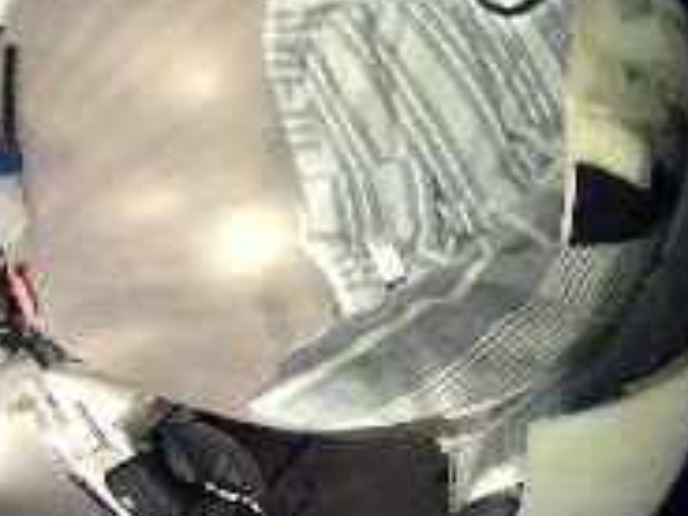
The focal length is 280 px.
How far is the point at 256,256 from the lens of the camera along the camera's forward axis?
0.284 meters

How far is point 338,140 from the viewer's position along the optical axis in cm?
22.9

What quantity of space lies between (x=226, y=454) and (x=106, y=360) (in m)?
0.809

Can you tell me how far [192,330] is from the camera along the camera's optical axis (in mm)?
338

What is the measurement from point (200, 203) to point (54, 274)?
20.81 inches

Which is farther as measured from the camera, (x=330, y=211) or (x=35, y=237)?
(x=35, y=237)

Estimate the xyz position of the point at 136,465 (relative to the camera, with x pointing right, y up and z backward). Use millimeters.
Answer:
(-777, -939, -809)

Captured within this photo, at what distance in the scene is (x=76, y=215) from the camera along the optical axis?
336mm

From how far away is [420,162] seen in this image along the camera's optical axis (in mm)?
217

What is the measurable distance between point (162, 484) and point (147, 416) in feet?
1.209

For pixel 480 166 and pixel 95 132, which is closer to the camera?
pixel 480 166

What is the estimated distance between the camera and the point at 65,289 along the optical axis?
16.26 inches

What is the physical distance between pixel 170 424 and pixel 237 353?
1.154 meters

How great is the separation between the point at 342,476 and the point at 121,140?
199.2cm

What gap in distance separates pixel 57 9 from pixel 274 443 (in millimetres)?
2137

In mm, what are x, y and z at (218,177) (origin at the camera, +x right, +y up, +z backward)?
(-128, 85, -265)

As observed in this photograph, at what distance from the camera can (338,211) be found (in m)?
0.244

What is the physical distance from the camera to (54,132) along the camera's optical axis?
297 mm

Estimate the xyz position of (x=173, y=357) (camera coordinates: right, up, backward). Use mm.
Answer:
(-250, -163, -366)

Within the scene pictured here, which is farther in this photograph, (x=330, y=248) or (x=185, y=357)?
(x=185, y=357)

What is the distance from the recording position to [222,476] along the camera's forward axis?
1054mm
